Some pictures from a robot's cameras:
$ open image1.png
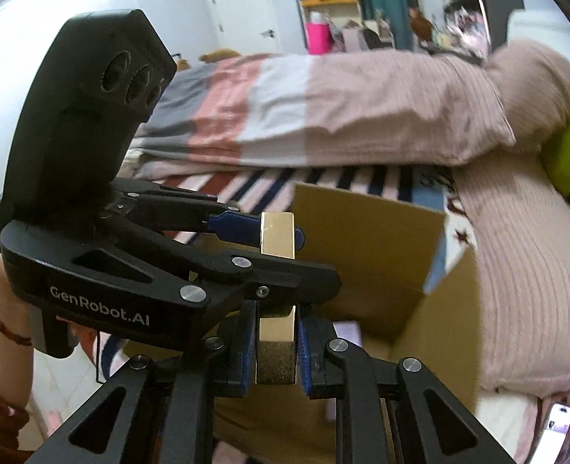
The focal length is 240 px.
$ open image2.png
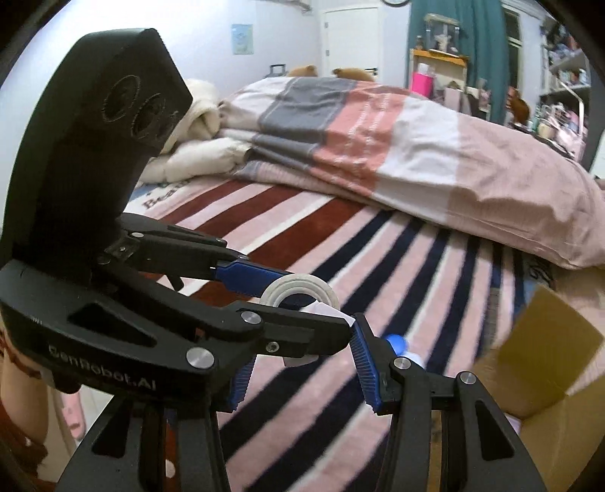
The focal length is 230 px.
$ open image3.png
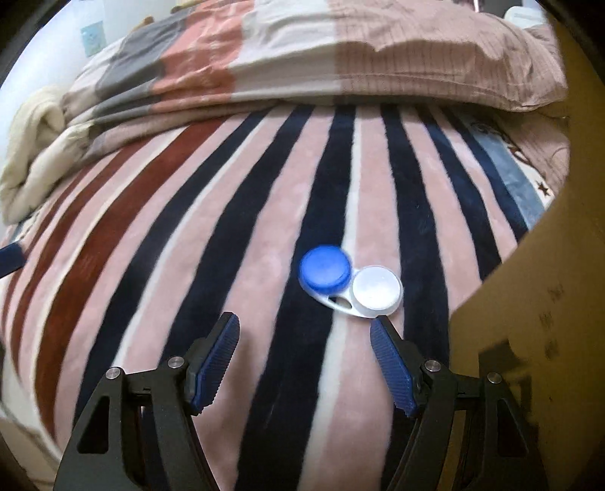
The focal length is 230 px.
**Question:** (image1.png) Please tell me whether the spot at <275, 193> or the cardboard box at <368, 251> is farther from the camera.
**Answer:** the spot at <275, 193>

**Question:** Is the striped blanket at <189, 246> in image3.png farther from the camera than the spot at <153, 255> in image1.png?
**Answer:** yes

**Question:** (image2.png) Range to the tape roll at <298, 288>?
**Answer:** 11.6 cm

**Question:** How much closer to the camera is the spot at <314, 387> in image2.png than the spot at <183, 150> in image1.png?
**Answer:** 36.6 cm

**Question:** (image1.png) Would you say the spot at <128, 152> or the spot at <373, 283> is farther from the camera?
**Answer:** the spot at <128, 152>

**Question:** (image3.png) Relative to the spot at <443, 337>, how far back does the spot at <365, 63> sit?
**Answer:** 12.2 cm

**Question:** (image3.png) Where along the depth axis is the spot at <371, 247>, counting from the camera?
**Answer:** 15.3 cm

